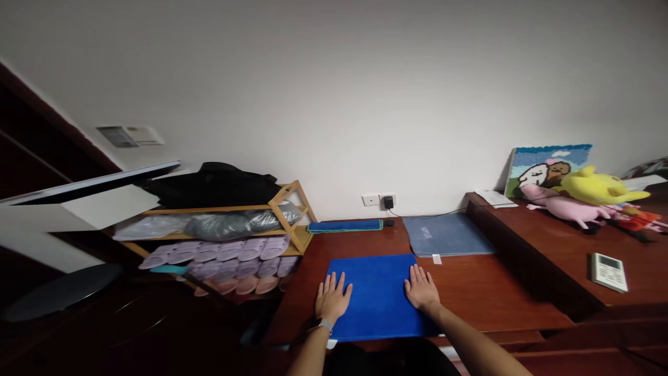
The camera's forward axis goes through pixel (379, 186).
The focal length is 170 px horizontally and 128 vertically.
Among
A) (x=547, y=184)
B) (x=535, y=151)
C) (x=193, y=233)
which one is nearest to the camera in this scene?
(x=193, y=233)

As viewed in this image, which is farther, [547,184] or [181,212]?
[547,184]

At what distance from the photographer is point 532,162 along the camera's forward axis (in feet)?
2.43

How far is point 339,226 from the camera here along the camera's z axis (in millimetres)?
892

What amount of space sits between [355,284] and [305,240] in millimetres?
403

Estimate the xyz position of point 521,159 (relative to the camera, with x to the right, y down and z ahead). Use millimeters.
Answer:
(628, -159, 740)

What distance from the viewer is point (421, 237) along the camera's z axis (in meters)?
0.79

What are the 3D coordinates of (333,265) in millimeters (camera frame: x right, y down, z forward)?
(-179, 418, 667)

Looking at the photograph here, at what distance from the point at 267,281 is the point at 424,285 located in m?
0.91

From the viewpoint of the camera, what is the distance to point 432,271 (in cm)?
63.1

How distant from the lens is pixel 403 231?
833mm

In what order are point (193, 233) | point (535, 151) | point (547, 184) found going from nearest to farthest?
point (193, 233) → point (535, 151) → point (547, 184)

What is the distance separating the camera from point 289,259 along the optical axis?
880 mm

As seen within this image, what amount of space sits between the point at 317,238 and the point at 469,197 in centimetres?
82.9

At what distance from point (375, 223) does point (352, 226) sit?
0.12m

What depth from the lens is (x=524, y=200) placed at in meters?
0.78

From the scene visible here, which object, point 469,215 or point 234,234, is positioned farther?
point 469,215

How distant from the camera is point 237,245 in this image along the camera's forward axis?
801 millimetres

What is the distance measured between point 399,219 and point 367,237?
0.742 feet

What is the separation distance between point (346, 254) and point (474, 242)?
560mm

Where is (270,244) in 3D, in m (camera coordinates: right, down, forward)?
(-0.507, 0.359, 0.781)

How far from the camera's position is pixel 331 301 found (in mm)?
508
